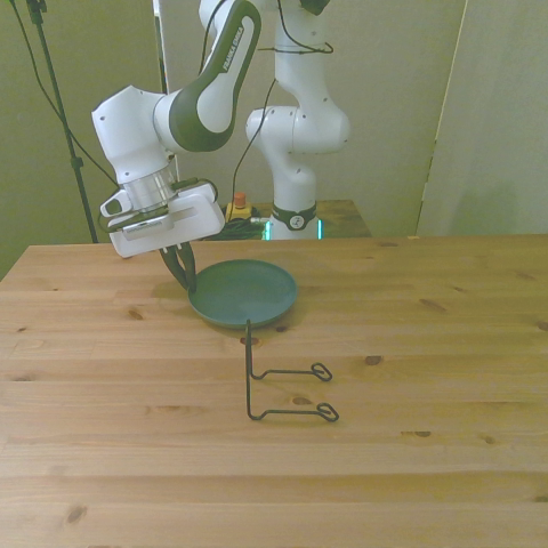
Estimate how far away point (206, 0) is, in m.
0.729
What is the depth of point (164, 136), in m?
0.692
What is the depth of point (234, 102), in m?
0.667
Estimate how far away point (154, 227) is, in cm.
74.9
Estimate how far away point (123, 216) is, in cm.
74.0
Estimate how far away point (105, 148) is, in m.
0.683
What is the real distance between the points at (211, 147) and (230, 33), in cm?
17.1
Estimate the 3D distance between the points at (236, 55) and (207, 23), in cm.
12.1
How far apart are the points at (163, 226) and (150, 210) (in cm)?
3.5
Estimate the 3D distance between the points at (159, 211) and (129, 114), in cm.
15.2
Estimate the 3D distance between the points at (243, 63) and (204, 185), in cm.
19.2
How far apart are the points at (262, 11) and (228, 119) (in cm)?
23.7
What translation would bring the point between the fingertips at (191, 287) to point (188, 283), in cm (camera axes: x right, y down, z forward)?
-0.3, -0.7, -1.6
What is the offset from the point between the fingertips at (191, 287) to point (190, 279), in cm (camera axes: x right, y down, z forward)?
0.0, -1.5, -2.1
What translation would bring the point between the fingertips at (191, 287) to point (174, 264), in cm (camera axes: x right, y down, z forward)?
-2.8, -4.1, -2.8
